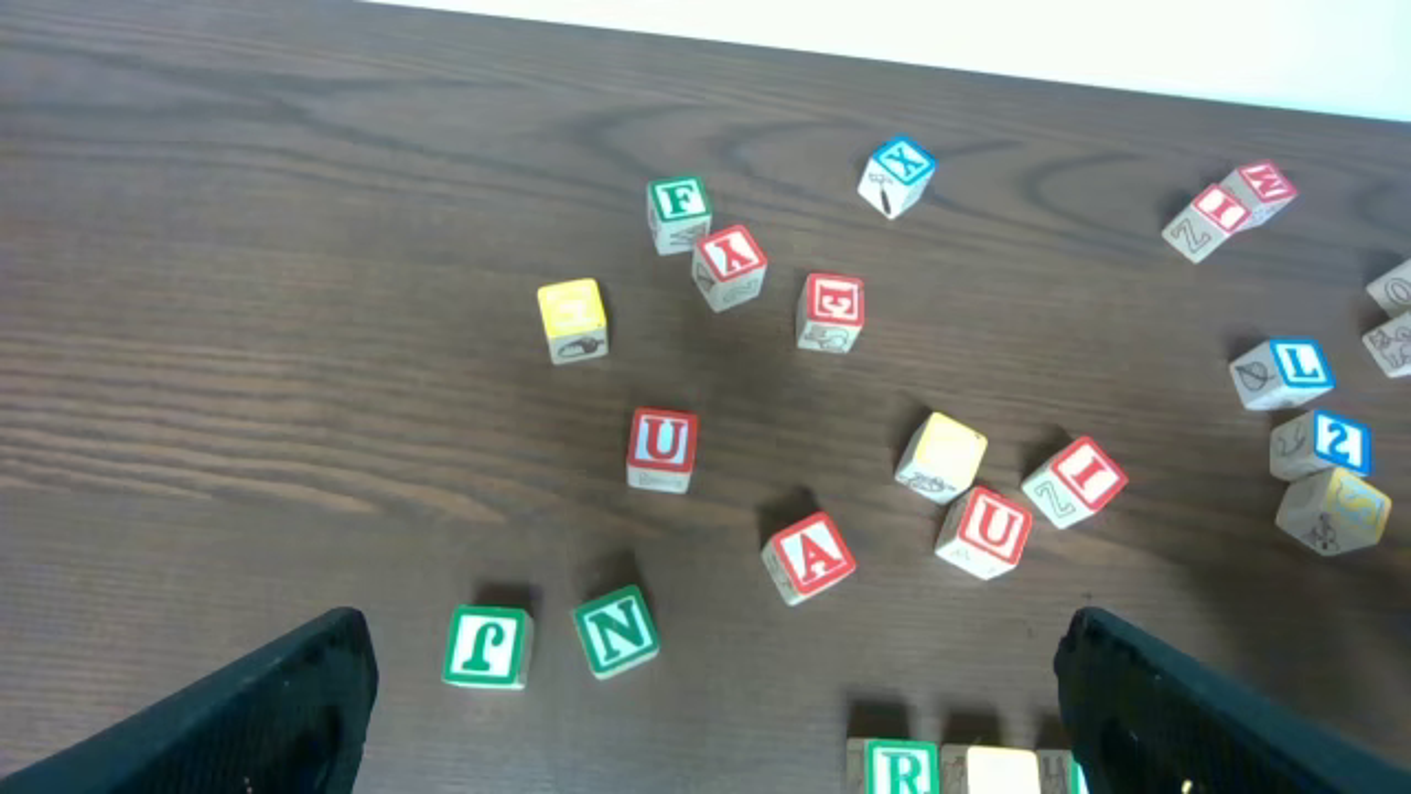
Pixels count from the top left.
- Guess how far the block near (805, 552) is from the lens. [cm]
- 31.9 cm
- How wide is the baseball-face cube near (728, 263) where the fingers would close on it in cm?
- 3.9 cm
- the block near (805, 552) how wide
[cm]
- 3.7 cm
